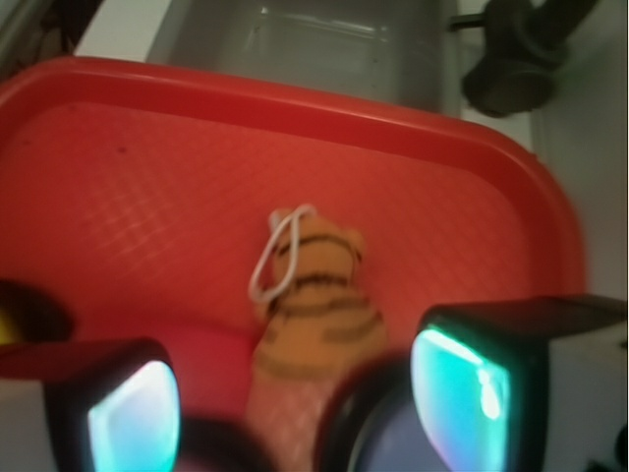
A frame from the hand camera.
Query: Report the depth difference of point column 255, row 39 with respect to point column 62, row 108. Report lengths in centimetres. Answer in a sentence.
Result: The depth gap between point column 62, row 108 and the farther point column 255, row 39 is 3.3 cm.
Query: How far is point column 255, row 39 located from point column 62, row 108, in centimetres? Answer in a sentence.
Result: The distance from point column 255, row 39 to point column 62, row 108 is 11.2 cm.
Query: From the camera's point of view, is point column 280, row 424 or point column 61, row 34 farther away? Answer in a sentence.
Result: Seen from the camera, of point column 61, row 34 and point column 280, row 424 the further one is point column 61, row 34.
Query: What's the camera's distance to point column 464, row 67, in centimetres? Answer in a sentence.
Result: The depth at point column 464, row 67 is 19.8 cm.
